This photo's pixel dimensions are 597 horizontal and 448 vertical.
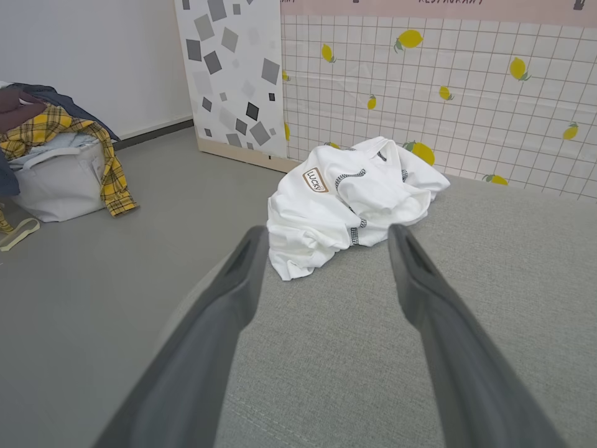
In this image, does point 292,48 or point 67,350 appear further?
point 292,48

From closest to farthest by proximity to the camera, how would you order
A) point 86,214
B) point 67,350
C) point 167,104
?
1. point 67,350
2. point 86,214
3. point 167,104

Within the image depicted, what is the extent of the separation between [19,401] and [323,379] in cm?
72.0

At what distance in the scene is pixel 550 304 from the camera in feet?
0.911

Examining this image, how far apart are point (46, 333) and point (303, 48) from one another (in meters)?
1.125

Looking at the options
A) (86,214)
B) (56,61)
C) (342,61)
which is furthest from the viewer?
(56,61)

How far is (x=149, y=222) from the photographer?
1120mm

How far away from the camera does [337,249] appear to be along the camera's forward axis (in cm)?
34.4

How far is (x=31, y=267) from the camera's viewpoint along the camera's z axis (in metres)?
0.938

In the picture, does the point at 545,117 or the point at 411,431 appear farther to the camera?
the point at 545,117

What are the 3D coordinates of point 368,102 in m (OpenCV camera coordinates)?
(0.243, -0.423, 1.025)

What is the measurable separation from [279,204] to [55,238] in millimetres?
1077

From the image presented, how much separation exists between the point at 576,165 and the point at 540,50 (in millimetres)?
340

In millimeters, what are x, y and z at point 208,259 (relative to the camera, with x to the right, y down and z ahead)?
(-274, 106, 948)

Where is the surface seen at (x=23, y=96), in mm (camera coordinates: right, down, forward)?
(-854, -396, 931)

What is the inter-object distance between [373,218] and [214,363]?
0.299 metres

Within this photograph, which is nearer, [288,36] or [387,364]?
[387,364]

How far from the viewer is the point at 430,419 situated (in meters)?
0.222

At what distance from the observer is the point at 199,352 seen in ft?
0.221

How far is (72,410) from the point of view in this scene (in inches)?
23.66

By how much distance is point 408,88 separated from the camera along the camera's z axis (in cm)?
93.8

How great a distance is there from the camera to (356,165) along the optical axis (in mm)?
366

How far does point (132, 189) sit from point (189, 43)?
2.199 feet
